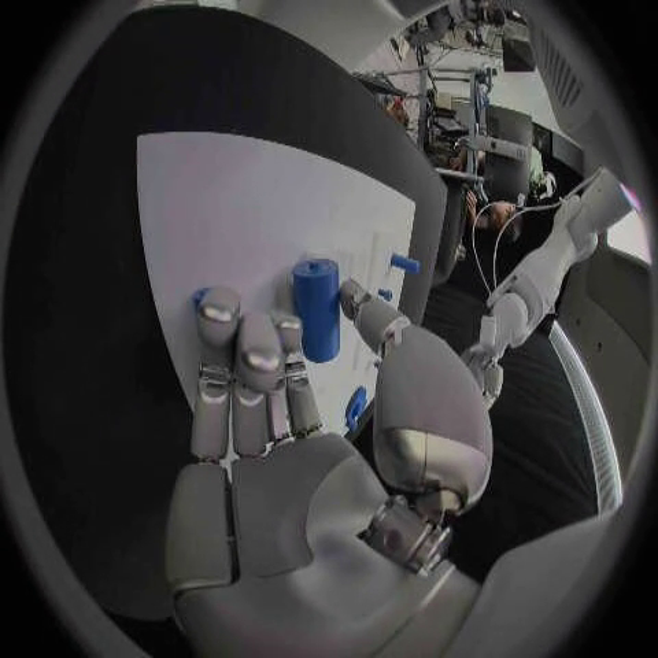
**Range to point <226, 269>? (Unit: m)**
Close to 0.105 meters.

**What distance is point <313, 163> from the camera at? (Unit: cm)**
It's roughly 12.3 centimeters from the lens.

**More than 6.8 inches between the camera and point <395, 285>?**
Yes

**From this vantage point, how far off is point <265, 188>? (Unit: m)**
Roughly 0.104 meters from the viewpoint.

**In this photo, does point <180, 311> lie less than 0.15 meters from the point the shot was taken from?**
Yes

